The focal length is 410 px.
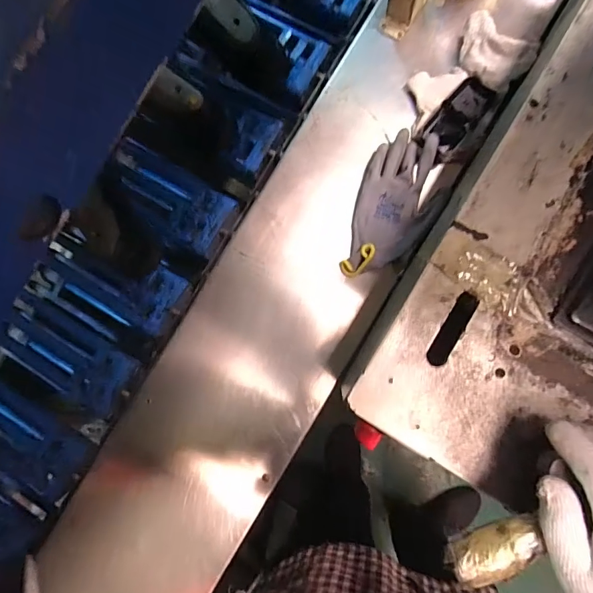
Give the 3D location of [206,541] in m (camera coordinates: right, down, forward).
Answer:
(-0.121, 0.330, 0.552)

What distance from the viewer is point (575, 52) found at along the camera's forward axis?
0.417m

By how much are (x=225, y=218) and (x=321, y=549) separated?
0.501 m

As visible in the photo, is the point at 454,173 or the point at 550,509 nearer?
the point at 550,509

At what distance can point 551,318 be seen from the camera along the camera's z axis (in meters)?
0.389

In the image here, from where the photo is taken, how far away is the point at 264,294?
0.578 meters

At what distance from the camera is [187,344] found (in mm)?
579

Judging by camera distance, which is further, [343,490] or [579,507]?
[343,490]

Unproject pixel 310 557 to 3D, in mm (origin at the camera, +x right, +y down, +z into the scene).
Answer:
(19, 367, 576)

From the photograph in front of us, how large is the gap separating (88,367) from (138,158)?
0.316 meters

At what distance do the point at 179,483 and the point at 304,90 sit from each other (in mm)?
604

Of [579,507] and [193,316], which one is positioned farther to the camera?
[193,316]

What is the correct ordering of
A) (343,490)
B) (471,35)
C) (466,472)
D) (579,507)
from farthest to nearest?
(343,490) > (471,35) > (466,472) > (579,507)

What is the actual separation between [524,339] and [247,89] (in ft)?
1.689

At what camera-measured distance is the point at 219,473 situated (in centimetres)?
56.0

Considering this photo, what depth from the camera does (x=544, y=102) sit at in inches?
16.43

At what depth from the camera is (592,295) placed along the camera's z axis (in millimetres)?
381

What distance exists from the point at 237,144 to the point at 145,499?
0.530 m

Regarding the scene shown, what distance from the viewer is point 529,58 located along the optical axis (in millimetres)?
544

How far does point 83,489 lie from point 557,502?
57.1 centimetres

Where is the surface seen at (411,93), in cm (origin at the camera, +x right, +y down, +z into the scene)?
(16.2, -28.6, 57.7)

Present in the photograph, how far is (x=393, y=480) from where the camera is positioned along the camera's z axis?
1.257 metres

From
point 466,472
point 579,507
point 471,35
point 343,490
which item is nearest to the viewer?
point 579,507
